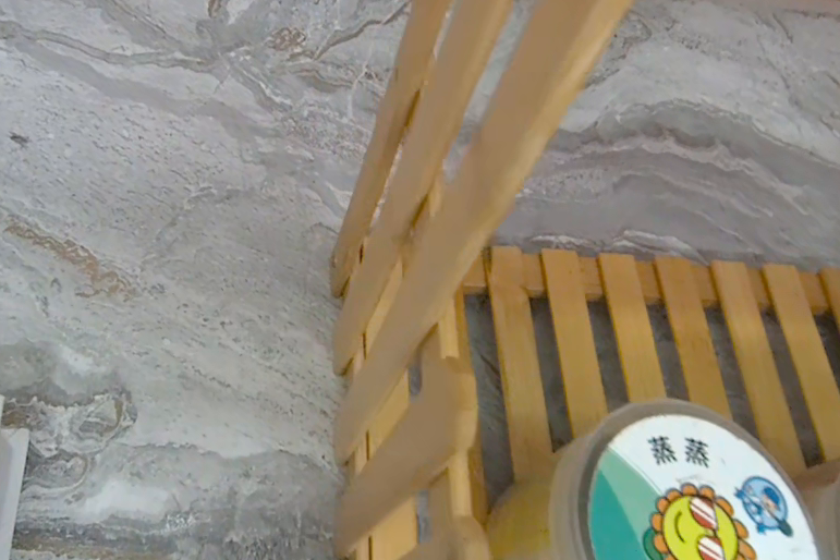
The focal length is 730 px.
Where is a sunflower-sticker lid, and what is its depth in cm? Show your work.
Pixel: (701, 534)
Edge pixels: (585, 523), (820, 557)
Apparent span = sqrt((820 - 585)**2 + (557 - 523)**2) = 237 px
Physical span ~ 7.5 cm
Depth = focal length * physical span / apparent span = 730 * 7.5 / 237 = 23.1 cm
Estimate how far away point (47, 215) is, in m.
0.363
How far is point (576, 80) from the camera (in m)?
0.121
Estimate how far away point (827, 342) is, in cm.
37.3
